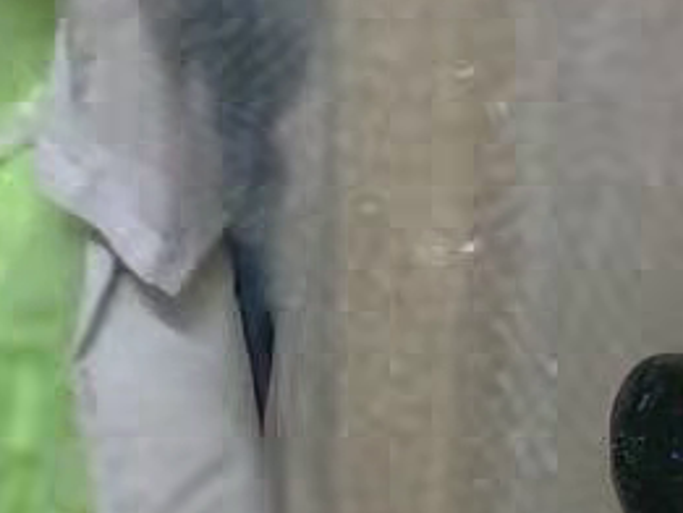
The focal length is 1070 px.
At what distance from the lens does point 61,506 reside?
1.611 feet

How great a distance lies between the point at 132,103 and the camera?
36.6 cm

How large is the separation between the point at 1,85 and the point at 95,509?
190 mm

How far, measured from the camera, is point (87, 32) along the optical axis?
14.41 inches

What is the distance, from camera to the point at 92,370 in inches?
16.75

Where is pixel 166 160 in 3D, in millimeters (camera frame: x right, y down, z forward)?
(-61, -33, 369)

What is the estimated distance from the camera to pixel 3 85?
18.10 inches

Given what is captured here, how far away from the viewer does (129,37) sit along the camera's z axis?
351 millimetres

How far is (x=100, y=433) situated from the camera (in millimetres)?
432

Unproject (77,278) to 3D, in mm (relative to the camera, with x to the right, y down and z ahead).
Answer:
(-114, 10, 453)

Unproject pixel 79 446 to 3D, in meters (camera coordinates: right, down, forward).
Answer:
(-0.115, 0.083, 0.457)

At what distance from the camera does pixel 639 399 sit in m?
0.104

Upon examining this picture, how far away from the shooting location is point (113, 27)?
0.354m
